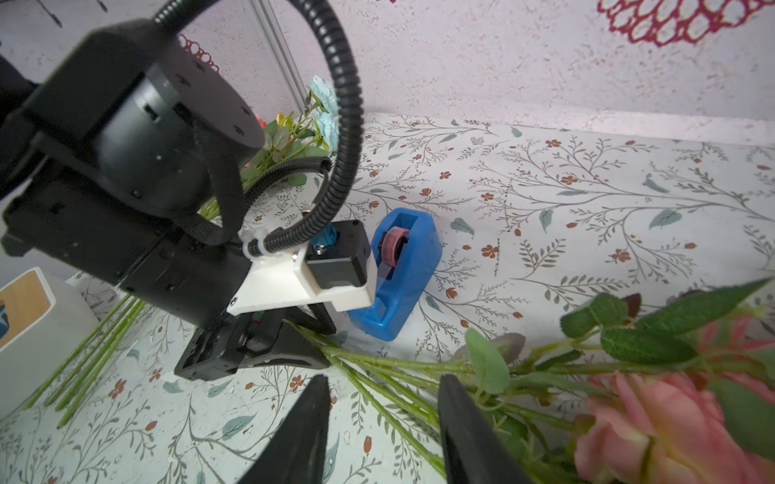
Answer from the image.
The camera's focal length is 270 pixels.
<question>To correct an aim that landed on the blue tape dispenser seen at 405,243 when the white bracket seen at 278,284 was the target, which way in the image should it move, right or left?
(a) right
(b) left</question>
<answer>b</answer>
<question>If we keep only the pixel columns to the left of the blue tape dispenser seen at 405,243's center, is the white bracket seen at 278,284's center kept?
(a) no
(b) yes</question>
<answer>b</answer>
